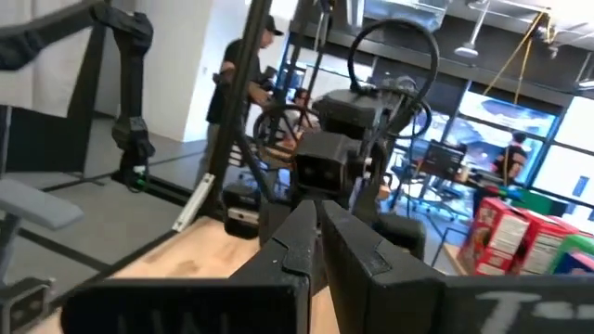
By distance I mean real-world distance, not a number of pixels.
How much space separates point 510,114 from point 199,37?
4.345 metres

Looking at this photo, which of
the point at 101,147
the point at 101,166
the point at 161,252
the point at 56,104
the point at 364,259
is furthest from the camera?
the point at 101,147

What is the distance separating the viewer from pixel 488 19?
393.8 cm

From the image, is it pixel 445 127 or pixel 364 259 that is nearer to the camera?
pixel 364 259

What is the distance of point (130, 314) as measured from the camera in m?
0.036

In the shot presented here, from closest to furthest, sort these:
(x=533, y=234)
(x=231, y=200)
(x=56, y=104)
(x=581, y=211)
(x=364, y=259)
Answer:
1. (x=364, y=259)
2. (x=231, y=200)
3. (x=533, y=234)
4. (x=56, y=104)
5. (x=581, y=211)

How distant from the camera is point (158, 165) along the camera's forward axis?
3.308 m

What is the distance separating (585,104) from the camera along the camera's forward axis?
12.665ft

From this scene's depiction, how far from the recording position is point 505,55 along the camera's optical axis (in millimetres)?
4006

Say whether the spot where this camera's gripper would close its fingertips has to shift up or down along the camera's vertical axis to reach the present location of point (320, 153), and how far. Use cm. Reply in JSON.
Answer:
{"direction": "up", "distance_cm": 2.7}

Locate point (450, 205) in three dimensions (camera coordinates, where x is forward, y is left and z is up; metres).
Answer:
(3.935, -2.053, -0.540)

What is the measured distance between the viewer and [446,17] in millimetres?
4149

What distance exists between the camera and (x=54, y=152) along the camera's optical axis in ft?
8.350

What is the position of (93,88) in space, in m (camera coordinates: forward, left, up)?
(2.607, 1.756, 0.662)

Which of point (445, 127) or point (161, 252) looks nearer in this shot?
point (161, 252)

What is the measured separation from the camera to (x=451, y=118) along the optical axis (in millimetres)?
4231

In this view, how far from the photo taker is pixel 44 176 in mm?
2482

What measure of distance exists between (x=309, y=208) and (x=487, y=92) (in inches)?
193.27

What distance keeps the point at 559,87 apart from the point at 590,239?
15.838 ft

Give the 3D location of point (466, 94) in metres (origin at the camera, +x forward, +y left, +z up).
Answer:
(4.162, -2.395, 0.977)

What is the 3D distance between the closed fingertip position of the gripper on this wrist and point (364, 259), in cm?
4.4

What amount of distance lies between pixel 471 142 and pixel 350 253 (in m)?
4.818

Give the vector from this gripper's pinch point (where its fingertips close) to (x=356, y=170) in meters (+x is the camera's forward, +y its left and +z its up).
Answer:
(0.159, -0.045, 0.013)

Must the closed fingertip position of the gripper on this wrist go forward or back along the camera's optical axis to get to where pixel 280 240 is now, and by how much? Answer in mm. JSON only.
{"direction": "back", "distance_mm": 36}

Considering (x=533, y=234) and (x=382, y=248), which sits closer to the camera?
(x=382, y=248)

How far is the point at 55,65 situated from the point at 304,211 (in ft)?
9.830

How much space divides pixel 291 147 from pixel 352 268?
6.260ft
